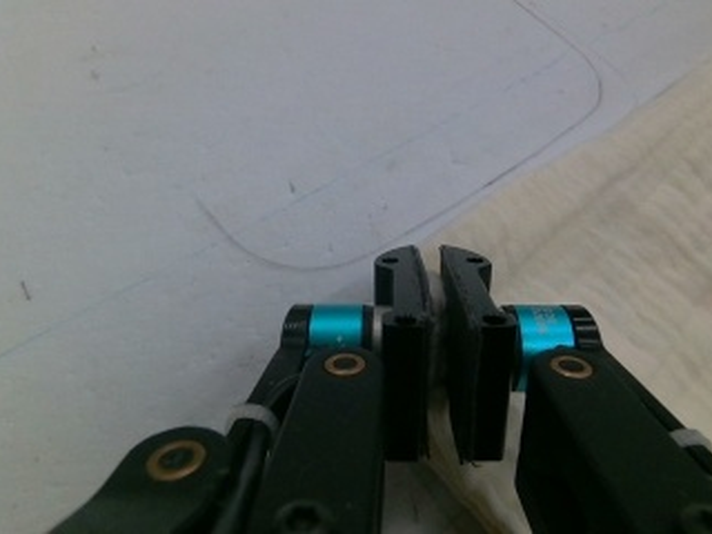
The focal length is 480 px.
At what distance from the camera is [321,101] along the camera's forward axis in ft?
0.491

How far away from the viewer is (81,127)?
136 mm

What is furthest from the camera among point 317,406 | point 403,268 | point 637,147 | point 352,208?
point 637,147

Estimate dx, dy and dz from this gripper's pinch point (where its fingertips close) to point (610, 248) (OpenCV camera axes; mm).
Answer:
(48, -12, 4)

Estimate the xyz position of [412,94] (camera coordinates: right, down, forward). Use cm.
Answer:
(1.9, -5.6, 15.5)

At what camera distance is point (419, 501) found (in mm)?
85

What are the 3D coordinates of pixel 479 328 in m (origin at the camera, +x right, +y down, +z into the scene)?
(0.019, 0.009, 0.073)

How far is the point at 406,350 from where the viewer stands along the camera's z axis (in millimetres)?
75

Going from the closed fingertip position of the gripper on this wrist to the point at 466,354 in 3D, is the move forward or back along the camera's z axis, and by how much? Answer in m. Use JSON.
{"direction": "back", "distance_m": 0.035}

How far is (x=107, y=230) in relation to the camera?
121 mm

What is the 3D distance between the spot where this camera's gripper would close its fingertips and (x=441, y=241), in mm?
15

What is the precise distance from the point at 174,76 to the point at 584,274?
0.130 m

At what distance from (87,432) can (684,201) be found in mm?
168

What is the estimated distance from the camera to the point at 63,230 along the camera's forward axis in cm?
12.0

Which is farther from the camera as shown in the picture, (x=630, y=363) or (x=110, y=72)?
(x=110, y=72)

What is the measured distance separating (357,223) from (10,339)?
0.082 m

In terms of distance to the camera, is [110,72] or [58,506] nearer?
[58,506]

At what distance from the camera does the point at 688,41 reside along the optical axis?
0.185 m

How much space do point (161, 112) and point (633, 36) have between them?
17.6 cm

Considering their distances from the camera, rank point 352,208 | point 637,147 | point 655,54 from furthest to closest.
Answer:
1. point 655,54
2. point 637,147
3. point 352,208

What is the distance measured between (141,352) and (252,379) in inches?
0.98

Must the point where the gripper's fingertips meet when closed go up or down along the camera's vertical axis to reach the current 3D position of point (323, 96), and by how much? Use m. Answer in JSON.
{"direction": "up", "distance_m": 0.060}

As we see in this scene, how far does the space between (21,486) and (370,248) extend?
0.283 feet

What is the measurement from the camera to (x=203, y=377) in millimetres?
105

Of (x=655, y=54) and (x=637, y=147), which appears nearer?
(x=637, y=147)

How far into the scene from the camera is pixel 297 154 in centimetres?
13.8

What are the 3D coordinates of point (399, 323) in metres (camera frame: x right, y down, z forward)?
(0.007, 0.009, 0.075)
